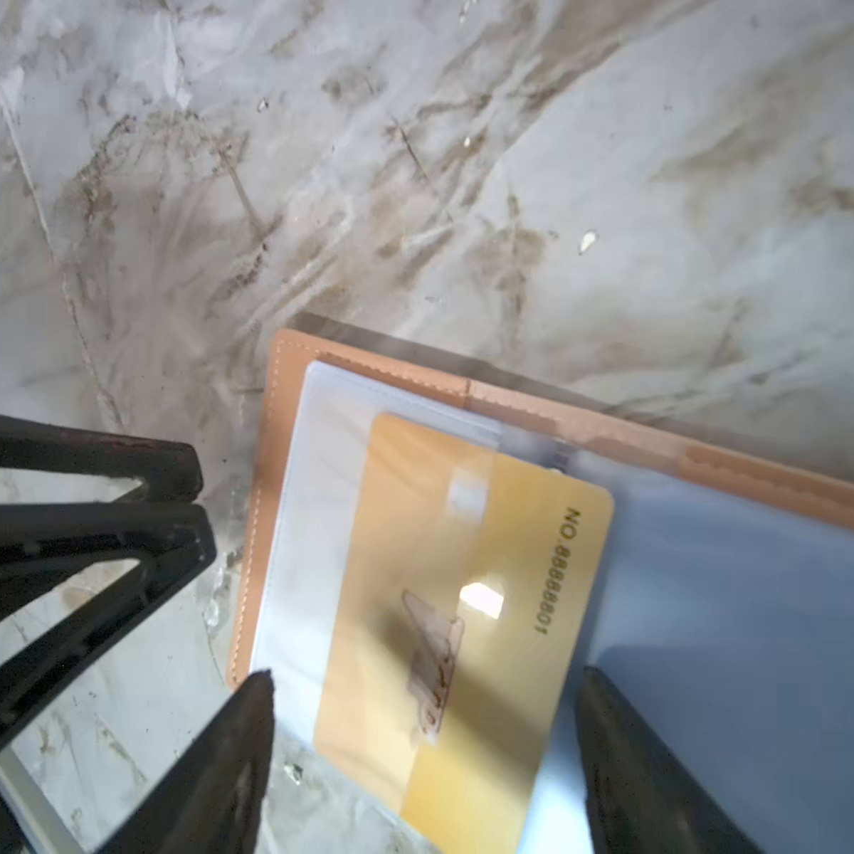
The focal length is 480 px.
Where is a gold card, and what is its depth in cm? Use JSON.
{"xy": [462, 563], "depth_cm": 10.2}
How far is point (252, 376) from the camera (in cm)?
14.5
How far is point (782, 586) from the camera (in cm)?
7.9
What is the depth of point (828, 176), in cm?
8.0
